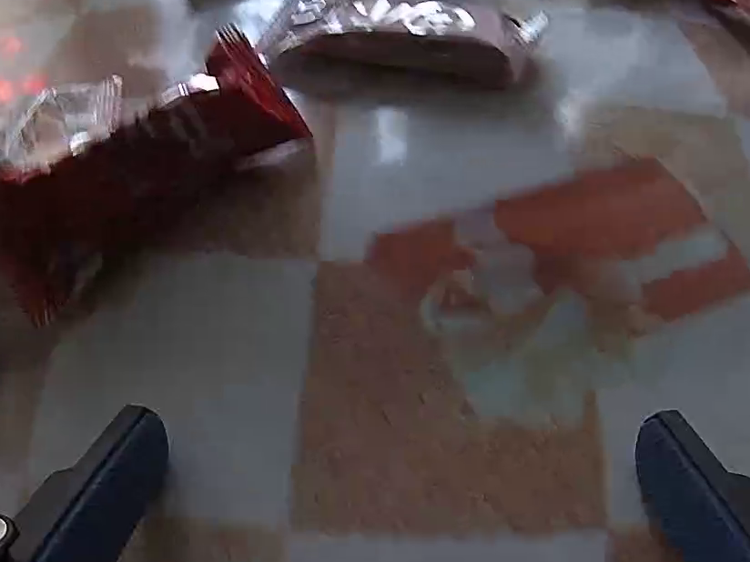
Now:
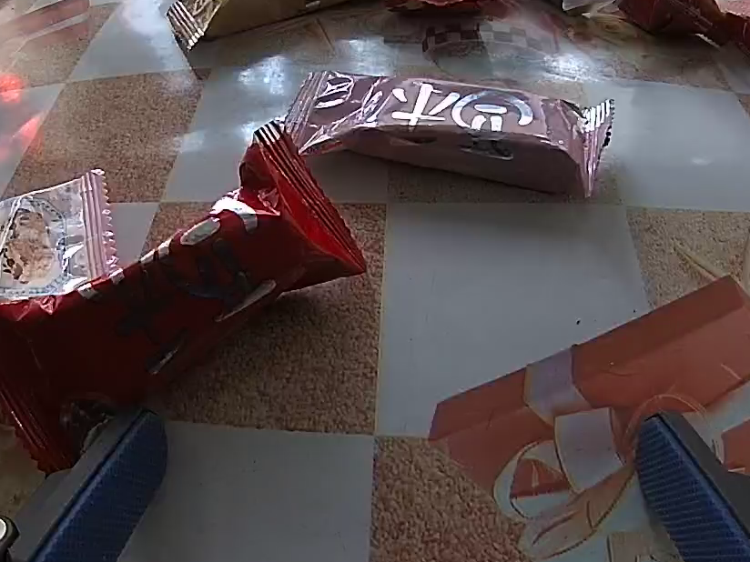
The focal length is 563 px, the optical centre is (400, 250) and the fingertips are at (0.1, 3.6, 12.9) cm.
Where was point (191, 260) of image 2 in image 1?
[164, 122]
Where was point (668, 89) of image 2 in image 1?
[610, 14]
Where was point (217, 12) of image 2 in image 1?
out of view
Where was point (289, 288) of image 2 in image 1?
[251, 151]
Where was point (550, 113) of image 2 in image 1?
[486, 19]
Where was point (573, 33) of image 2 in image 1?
out of view
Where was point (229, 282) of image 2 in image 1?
[195, 138]
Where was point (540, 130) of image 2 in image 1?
[476, 32]
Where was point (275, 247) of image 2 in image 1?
[234, 112]
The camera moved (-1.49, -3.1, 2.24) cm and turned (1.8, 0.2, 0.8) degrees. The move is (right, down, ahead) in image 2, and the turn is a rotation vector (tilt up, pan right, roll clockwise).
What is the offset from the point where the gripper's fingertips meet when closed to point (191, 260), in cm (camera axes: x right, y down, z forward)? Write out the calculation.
In image 1: (164, 122)
Lens distortion: too large to triangulate
Depth by eye ≈ 10.5 cm
Right of the camera ≈ -4.1 cm
Down from the camera ≈ 0.2 cm
Offset = (right, down, depth) - fingertips = (-4.1, 0.2, 10.5) - (0.1, 3.6, 12.9) = (-4.2, -3.4, -2.4) cm
If I closed now, would that point be between the fingertips? no
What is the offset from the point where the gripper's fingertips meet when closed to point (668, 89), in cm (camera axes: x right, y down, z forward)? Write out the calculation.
In image 1: (610, 14)
Lens distortion: too large to triangulate
Depth by eye ≈ 18.0 cm
Right of the camera ≈ 9.6 cm
Down from the camera ≈ -5.8 cm
Offset = (right, down, depth) - fingertips = (9.6, -5.8, 18.0) - (0.1, 3.6, 12.9) = (9.5, -9.4, 5.1) cm
If I closed now, would that point be between the fingertips? no
